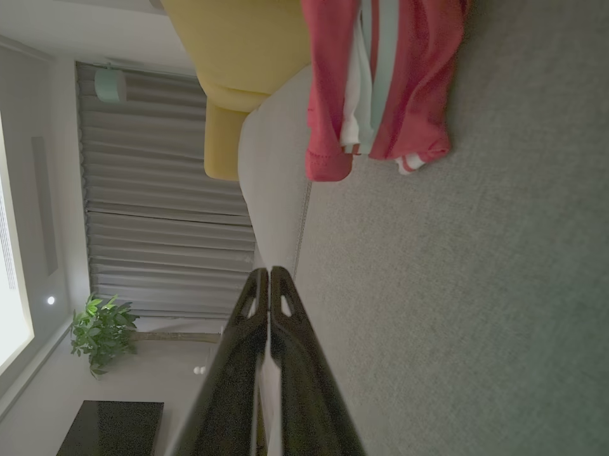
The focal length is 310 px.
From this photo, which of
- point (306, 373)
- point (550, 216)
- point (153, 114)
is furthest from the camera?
point (153, 114)

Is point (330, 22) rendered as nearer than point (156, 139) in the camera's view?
Yes

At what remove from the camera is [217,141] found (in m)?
2.70

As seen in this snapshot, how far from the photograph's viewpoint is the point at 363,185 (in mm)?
251

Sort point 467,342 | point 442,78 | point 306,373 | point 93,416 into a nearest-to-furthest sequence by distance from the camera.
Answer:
point 306,373 < point 467,342 < point 442,78 < point 93,416

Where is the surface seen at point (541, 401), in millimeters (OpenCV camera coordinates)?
(86, 63, 115)

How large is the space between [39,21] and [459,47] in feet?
8.28

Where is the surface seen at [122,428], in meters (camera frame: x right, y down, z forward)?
(-1.479, 1.638, 2.244)

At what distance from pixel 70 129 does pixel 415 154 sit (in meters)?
3.96

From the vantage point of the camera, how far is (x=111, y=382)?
2738 millimetres

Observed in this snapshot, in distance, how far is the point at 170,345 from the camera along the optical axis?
3428 mm

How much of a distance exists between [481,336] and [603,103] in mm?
94

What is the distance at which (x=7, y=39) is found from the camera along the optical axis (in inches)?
83.97

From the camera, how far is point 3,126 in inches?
91.61

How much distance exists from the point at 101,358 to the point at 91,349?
14.2 cm

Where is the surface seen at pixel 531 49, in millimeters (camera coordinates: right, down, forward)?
(89, -70, 135)

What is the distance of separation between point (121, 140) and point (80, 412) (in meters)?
2.74

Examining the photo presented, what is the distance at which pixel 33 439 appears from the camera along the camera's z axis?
6.662ft

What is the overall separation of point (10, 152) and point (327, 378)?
3533mm

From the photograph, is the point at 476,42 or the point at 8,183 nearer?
the point at 476,42

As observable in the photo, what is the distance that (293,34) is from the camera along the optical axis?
0.59m

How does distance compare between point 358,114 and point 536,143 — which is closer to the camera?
point 536,143

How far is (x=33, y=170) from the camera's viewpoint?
8.997ft
